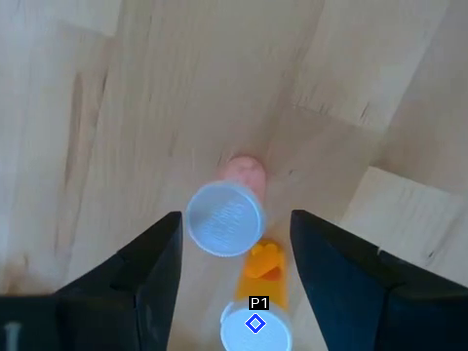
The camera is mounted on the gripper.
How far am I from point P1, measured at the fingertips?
34 millimetres
